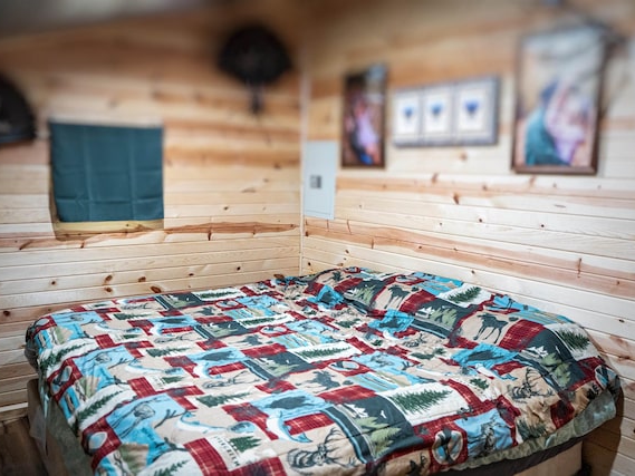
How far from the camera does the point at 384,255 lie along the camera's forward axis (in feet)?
8.63

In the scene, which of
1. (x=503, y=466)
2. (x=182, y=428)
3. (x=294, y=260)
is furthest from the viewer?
(x=294, y=260)

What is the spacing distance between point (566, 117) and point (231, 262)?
1.79 meters

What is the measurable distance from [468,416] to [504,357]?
1.14ft

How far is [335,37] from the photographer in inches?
80.9

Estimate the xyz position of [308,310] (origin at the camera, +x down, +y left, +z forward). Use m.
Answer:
(0.31, 0.04, 2.34)

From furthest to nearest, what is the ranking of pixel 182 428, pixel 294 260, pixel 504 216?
1. pixel 294 260
2. pixel 504 216
3. pixel 182 428

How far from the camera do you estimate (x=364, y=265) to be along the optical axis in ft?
9.01

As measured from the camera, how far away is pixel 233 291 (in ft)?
8.57

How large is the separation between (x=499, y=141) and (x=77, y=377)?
1.60m

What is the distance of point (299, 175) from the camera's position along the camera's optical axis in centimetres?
284

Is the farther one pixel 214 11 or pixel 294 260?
pixel 294 260

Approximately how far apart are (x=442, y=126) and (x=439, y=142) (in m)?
0.12

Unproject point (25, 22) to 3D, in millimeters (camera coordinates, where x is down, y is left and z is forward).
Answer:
(-548, 744, 1370)

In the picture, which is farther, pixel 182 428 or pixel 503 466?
pixel 503 466

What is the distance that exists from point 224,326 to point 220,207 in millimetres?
803

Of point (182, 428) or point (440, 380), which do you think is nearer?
point (182, 428)

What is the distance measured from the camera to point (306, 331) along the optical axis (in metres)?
2.08

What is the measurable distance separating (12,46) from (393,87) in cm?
122

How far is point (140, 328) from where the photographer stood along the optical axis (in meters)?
2.06

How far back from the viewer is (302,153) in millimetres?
2747

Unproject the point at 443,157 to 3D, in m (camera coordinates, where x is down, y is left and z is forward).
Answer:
(-0.33, -0.51, 2.22)

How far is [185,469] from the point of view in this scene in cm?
119
